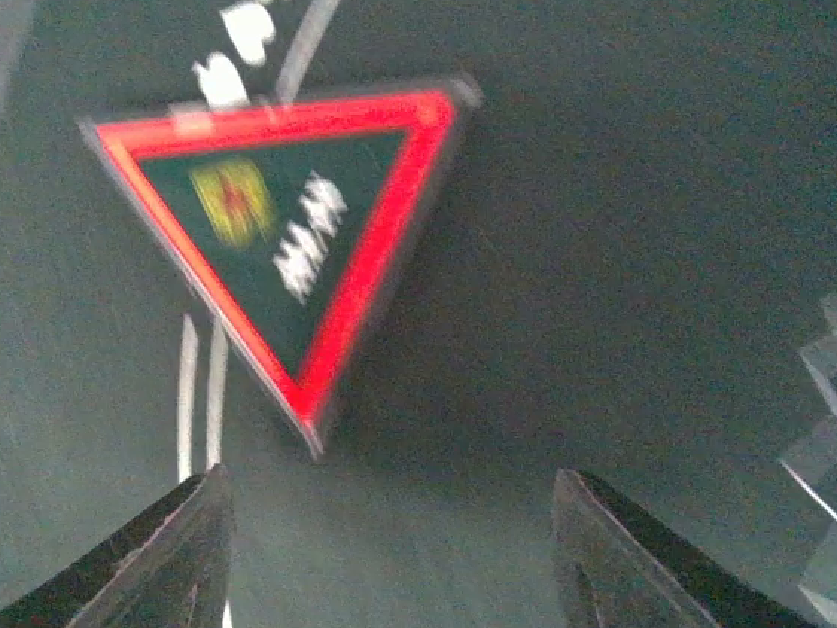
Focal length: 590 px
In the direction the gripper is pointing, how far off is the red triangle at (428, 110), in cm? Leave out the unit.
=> 3.0
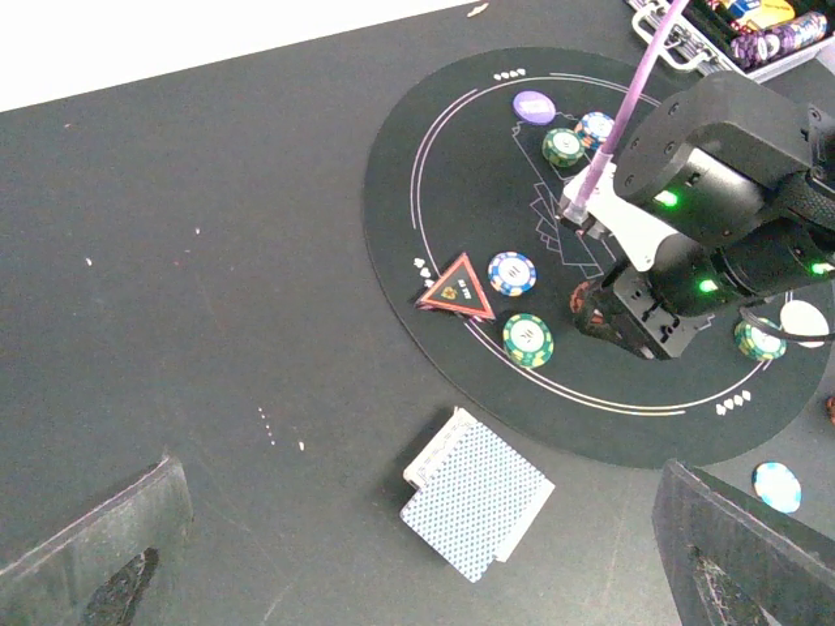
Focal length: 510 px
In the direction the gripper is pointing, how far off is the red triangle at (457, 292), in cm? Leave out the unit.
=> 32.8
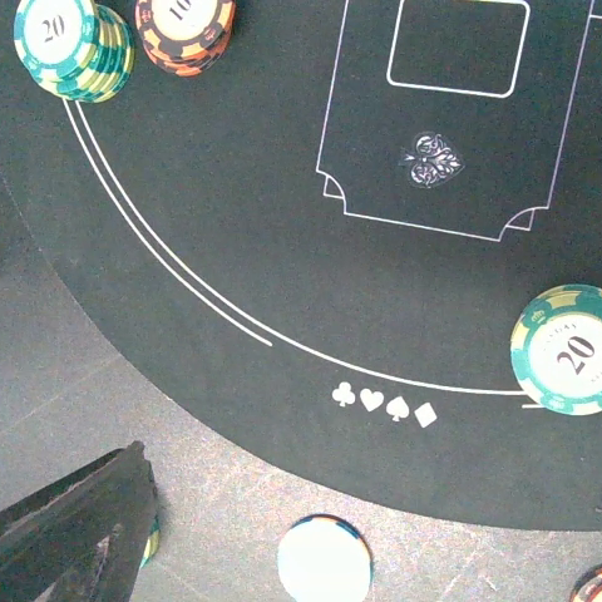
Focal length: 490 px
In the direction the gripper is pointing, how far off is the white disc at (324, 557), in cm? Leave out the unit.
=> 6.1
